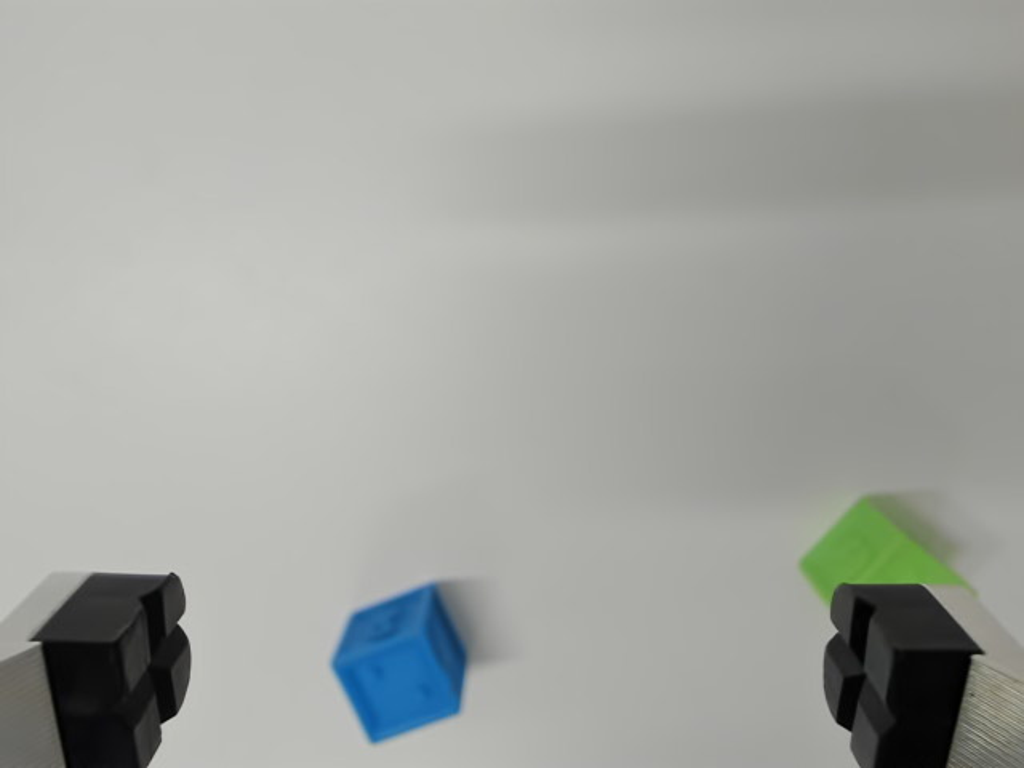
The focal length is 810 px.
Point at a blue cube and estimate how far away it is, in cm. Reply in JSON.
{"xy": [400, 661], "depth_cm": 43.3}
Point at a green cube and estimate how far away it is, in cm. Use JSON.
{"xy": [871, 552], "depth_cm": 41.0}
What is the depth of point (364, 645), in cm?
43.4
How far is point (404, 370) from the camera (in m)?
0.443
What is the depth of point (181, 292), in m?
0.435
